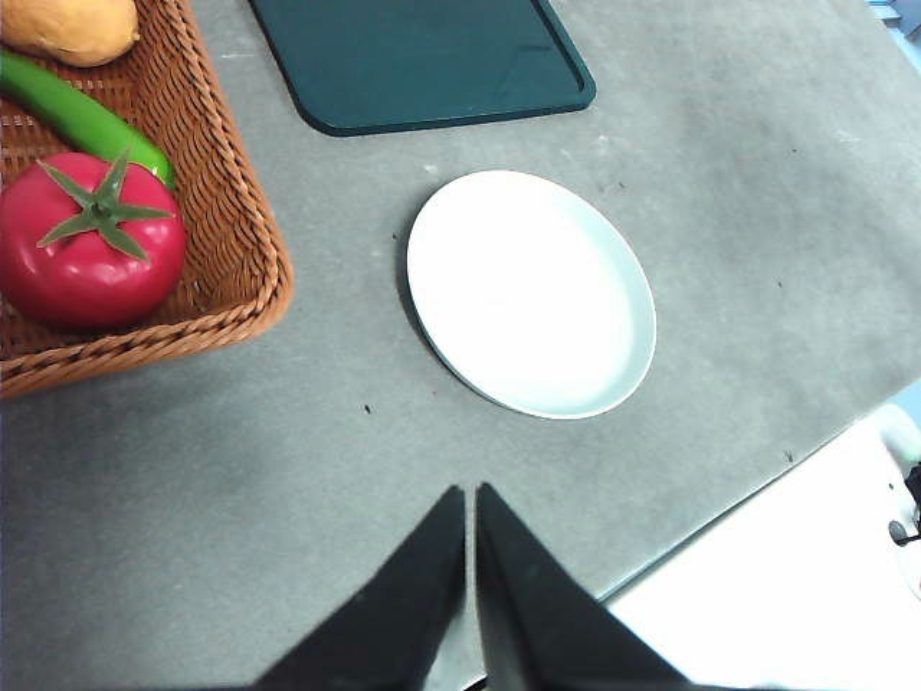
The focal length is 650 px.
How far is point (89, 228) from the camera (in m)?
0.27
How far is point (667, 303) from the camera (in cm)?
50.9
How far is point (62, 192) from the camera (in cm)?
27.4
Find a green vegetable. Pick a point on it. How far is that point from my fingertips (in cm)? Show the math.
Where the fingertips would meet: at (476, 503), depth ≈ 12.3 cm
Green vegetable: at (87, 118), depth ≈ 33.2 cm
Ahead = object depth - fingertip depth = 33.2 - 12.3 = 20.9 cm
Right of the fingertips ≈ -19.6 cm
Down from the fingertips ≈ -14.5 cm
Distance = sqrt(ahead^2 + right^2 + down^2) = sqrt(20.9^2 + (-19.6)^2 + (-14.5)^2) = 32.1 cm
